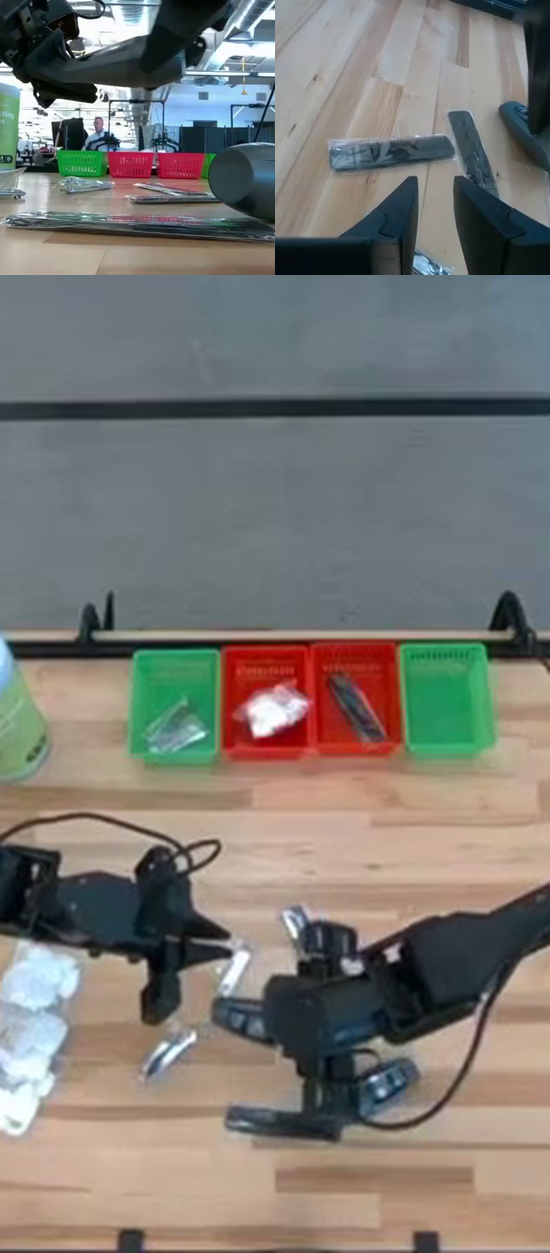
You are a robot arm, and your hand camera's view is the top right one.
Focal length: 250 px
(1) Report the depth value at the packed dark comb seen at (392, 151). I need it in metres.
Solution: The depth of the packed dark comb seen at (392, 151) is 0.25m.
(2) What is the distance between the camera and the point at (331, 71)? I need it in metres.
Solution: Looking through the camera, the point at (331, 71) is about 0.30m away.
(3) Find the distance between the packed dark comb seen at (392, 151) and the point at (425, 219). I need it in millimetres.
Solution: The real-world distance between the packed dark comb seen at (392, 151) and the point at (425, 219) is approximately 75mm.
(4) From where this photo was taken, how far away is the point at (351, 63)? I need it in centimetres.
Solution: From where the picture was taken, the point at (351, 63) is about 32cm away.
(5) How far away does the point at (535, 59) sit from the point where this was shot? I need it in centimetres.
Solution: From the lens, the point at (535, 59) is about 15cm away.
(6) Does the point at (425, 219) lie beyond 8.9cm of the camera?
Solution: yes
